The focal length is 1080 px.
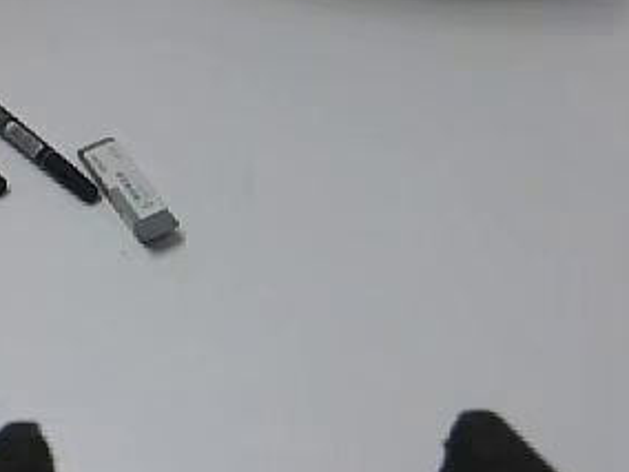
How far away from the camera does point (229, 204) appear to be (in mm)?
424

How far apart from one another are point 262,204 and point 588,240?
0.125 m

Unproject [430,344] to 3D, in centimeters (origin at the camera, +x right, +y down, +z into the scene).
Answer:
(4.1, 3.9, 38.8)

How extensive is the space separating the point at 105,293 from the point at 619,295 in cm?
18.9

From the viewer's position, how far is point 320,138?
1.471 ft

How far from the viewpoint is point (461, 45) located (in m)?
0.488

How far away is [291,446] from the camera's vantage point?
360 millimetres

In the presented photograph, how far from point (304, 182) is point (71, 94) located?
10.9 centimetres

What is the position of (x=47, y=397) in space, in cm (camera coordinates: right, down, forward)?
(-9.2, 5.6, 36.8)

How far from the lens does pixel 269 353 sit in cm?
38.2

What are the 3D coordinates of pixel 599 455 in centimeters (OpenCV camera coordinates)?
(9.4, 7.3, 36.3)

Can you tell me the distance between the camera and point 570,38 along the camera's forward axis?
1.616ft

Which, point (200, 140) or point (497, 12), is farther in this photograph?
point (497, 12)

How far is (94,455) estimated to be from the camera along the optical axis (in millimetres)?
355

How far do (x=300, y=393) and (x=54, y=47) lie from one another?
203 mm

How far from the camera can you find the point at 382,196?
0.430m

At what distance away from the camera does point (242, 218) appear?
0.421 metres

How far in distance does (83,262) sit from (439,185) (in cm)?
14.3

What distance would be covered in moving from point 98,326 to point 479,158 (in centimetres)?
16.8
